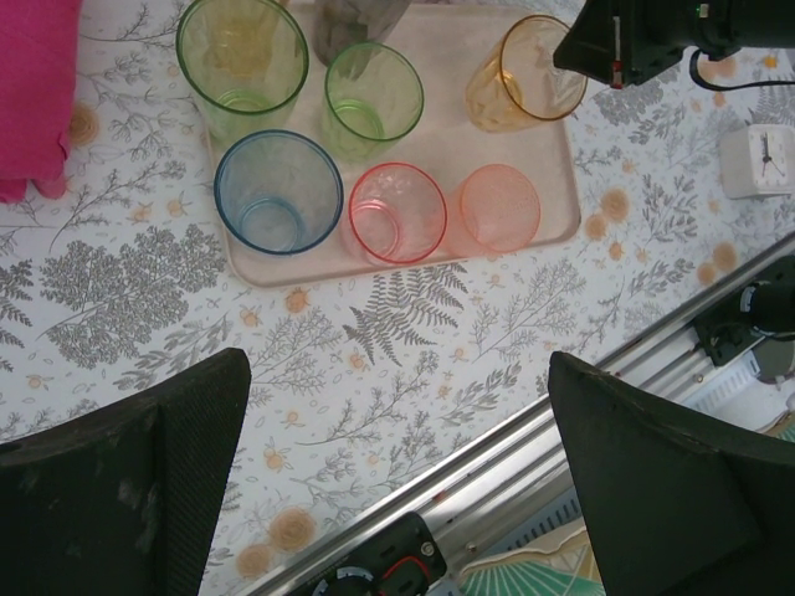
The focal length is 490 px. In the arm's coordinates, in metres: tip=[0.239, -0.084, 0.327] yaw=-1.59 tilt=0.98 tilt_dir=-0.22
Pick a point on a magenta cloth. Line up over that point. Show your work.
Magenta cloth: pixel (37, 27)
Spot straight below the gripper: (301, 346)
Offset right in the picture ~ -0.203 m
Offset up in the picture ~ 0.233 m
Picture right, in the arm's axes = (cos(yaw), sin(yaw)) = (cos(-1.59), sin(-1.59)) = (-0.019, -1.000)
Picture up, in the arm's axes = (-sin(yaw), cos(yaw)) = (1.000, -0.019)
Move = offset right * picture right + offset up * picture up = -0.203 * (-0.019, -1.000) + 0.233 * (1.000, -0.019) = (0.237, 0.199) m
New position = tip + move = (0.239, -0.084) + (0.237, 0.199) = (0.476, 0.115) m
Distance to move = sqrt(0.237**2 + 0.199**2) = 0.309 m
Lined up already (within 0.02 m)? 0.309 >= 0.02, so no
